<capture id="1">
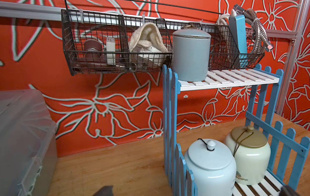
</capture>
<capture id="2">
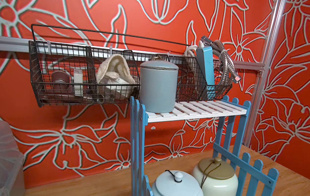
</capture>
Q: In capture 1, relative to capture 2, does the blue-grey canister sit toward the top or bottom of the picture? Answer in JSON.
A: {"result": "top"}
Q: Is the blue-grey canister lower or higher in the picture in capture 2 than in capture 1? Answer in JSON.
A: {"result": "lower"}
